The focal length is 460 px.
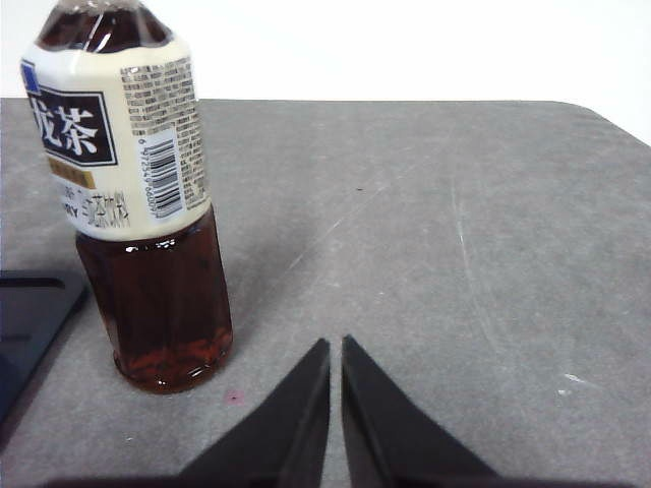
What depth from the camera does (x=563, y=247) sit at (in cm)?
37.4

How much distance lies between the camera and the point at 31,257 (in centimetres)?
34.2

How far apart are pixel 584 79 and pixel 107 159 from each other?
2.327ft

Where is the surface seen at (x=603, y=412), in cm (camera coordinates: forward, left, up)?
(24.5, -14.4, -9.1)

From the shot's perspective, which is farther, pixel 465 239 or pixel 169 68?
pixel 465 239

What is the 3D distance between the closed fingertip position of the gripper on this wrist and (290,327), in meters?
0.171

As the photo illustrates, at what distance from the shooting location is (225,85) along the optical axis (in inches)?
26.19

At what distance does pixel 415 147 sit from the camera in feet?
1.771

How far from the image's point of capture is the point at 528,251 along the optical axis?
369 millimetres

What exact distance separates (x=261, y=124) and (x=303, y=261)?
0.987ft

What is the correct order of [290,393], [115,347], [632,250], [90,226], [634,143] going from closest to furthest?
[290,393], [90,226], [115,347], [632,250], [634,143]

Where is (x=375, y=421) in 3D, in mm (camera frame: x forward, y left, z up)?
(80, -7, -31)

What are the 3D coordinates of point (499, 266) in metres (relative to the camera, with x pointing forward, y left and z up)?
(0.351, -0.127, -0.019)

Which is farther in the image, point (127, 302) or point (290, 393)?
point (127, 302)

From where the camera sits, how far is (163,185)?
18.6 cm

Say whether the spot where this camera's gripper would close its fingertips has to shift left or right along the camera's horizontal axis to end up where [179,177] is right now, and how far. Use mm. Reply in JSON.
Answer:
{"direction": "left", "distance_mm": 65}

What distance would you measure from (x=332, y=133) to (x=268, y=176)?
0.460ft

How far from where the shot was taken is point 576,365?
10.68 inches

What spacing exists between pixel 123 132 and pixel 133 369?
0.130 meters

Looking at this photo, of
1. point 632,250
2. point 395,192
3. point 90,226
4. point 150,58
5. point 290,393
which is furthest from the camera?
point 395,192

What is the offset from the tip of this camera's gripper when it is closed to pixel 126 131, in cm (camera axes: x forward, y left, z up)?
(4.5, 7.7, 7.0)

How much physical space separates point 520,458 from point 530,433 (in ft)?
0.054

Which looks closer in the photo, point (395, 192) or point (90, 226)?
point (90, 226)

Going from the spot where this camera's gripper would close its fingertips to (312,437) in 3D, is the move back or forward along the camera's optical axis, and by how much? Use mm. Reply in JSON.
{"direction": "back", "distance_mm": 34}

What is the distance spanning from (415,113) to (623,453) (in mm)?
508

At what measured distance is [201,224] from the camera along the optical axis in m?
0.212

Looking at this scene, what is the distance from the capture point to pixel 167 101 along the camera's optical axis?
173mm
